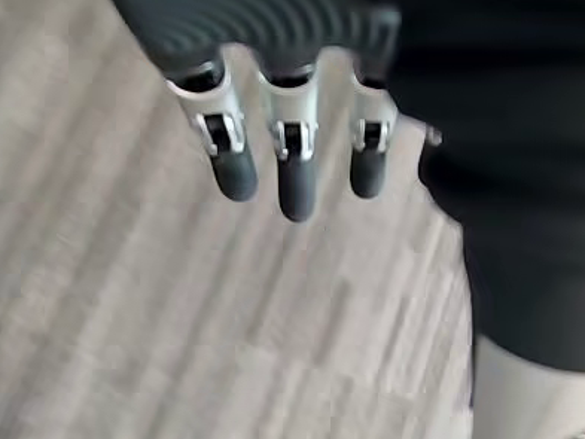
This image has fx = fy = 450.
The spot at x=405, y=220 is at a depth of 84.9 cm.
The estimated distance from the spot at x=285, y=84 to the spot at x=405, y=220 is 73.3 cm.
distance from the spot at x=158, y=185 to the spot at x=133, y=23 is roughly 56.3 cm
The direct distance between the spot at x=3, y=310 and the spot at x=252, y=265 works out to 30.5 cm.
